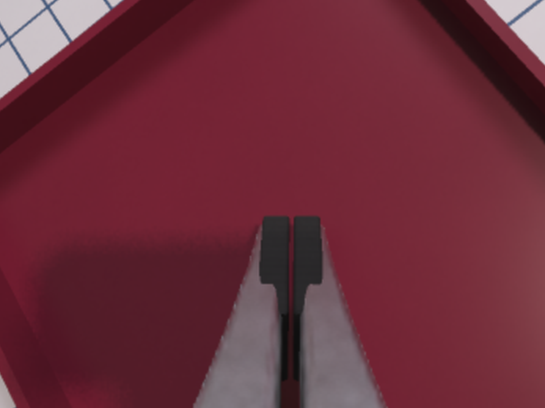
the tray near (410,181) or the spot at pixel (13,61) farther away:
the spot at pixel (13,61)
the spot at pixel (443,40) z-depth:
15.4 centimeters
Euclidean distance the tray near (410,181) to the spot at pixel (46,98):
10.1 centimeters
